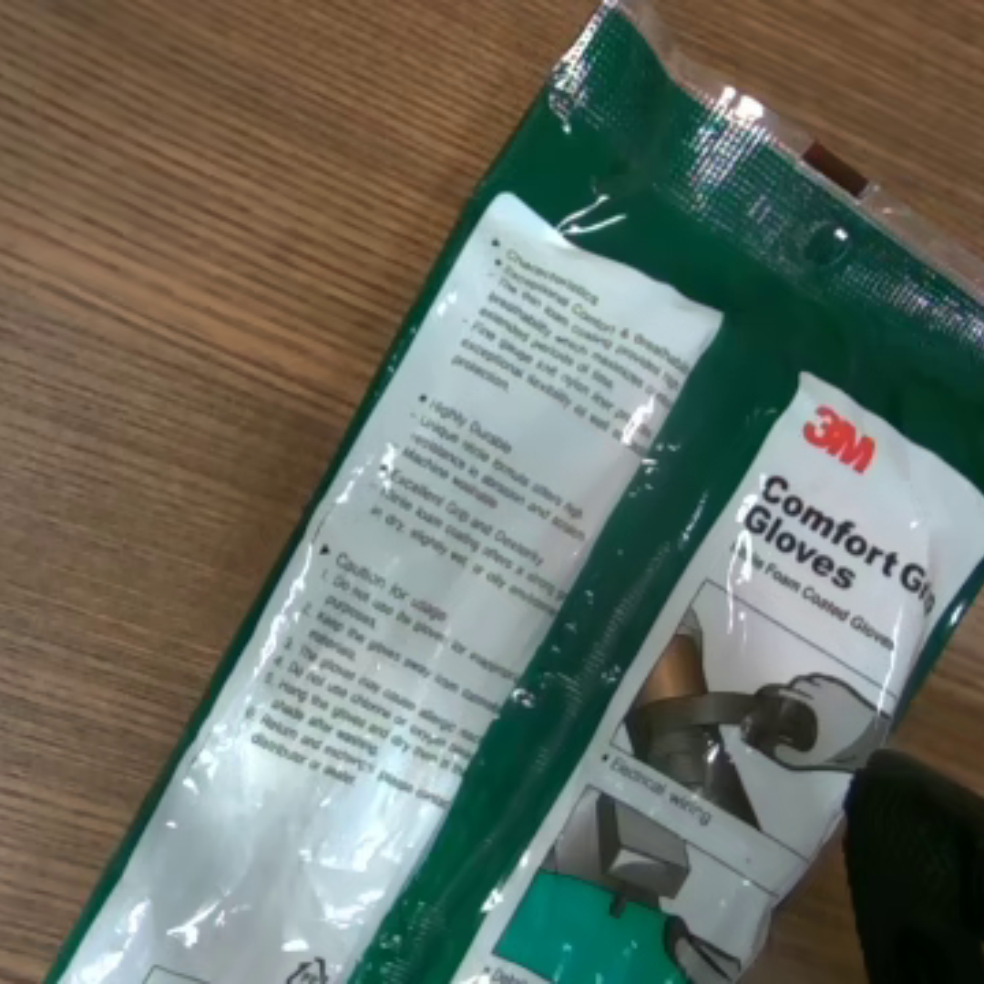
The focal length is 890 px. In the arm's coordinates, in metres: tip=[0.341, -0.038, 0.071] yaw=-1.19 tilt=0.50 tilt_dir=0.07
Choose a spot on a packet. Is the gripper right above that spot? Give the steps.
Packet: at (668, 507)
Where the gripper would land: (321, 682)
Offset right in the picture: about 0.068 m
Offset up in the picture: about 0.033 m
Picture right, in the arm's axes = (cos(yaw), sin(yaw)) = (cos(-1.19), sin(-1.19)) = (0.372, -0.928)
Picture up, in the arm's axes = (-sin(yaw), cos(yaw)) = (0.928, 0.372)
Move = offset right * picture right + offset up * picture up = 0.068 * (0.372, -0.928) + 0.033 * (0.928, 0.372) = (0.056, -0.051) m
Target = tip + move = (0.341, -0.038) + (0.056, -0.051) = (0.397, -0.089) m
Length of the move = sqrt(0.056^2 + (-0.051)^2) = 0.076 m
Lined up (within 0.02 m)? 0.076 >= 0.02, so no
